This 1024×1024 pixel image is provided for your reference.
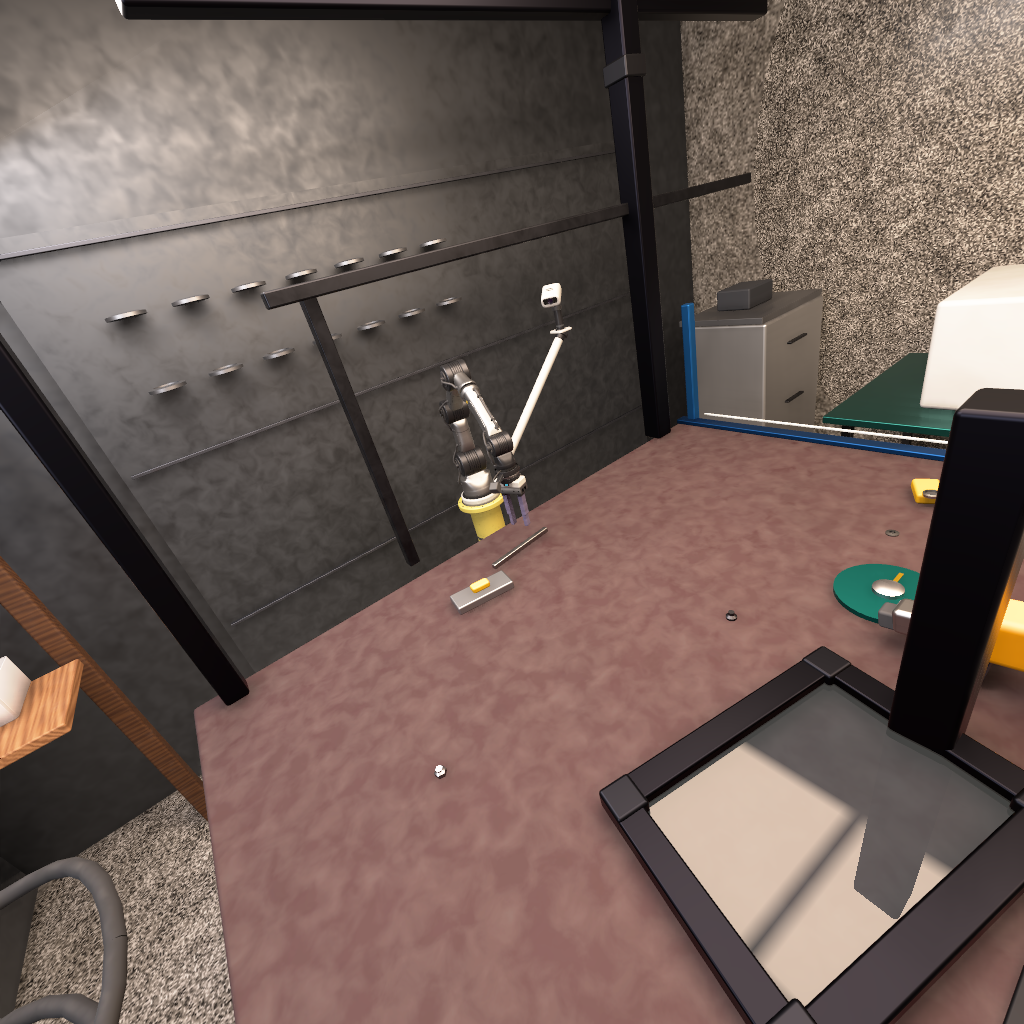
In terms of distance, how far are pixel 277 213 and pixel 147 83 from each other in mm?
433

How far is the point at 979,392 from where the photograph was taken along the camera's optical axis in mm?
508

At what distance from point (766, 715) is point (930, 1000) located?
32.6 centimetres

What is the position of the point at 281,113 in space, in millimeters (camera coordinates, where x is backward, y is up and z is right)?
(-1620, 1345, -778)

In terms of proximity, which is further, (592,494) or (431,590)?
(592,494)

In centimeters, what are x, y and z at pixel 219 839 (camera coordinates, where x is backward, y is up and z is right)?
(-83.7, -57.1, -51.0)

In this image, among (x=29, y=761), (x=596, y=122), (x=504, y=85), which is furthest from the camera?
(x=596, y=122)

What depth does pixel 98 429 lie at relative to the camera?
150.5cm

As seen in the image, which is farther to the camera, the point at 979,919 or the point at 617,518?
the point at 617,518

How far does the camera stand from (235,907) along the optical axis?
0.733m

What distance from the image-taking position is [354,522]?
2080 millimetres

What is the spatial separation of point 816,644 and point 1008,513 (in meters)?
0.480

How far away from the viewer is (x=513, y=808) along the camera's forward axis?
30.13 inches

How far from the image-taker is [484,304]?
2.169 metres

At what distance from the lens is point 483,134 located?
203.6cm

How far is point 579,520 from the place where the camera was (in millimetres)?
1480

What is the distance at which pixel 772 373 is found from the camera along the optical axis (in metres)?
2.360

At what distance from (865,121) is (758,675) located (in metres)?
2.601

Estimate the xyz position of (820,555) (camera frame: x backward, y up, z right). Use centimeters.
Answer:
(-110.2, -10.0, 70.8)

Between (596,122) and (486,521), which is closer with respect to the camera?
(486,521)

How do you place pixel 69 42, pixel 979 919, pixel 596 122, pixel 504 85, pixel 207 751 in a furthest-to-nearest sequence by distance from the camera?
pixel 596 122
pixel 504 85
pixel 69 42
pixel 207 751
pixel 979 919

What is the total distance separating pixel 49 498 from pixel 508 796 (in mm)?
1727

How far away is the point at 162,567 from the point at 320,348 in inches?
23.58
